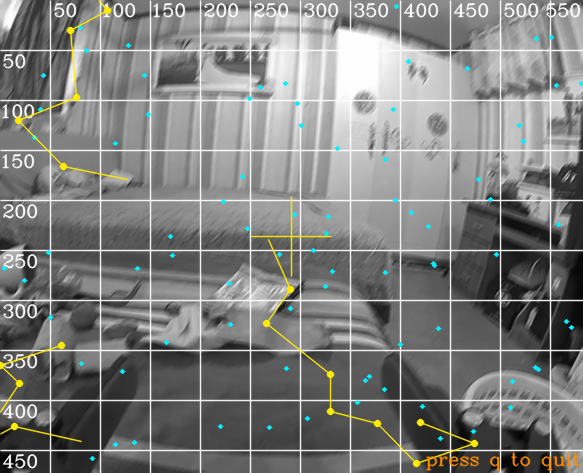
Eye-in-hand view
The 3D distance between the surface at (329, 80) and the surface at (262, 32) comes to 0.94 m.
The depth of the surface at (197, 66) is 2.70 m.
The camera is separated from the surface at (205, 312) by 0.34 m.
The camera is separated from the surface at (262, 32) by 2.67 m.
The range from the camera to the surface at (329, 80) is 2.69 m.
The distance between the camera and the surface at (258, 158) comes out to 3.01 m.
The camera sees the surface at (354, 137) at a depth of 2.43 m.
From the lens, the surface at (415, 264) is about 2.72 m away.
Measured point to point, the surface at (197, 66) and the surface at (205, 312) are 3.18 m apart.
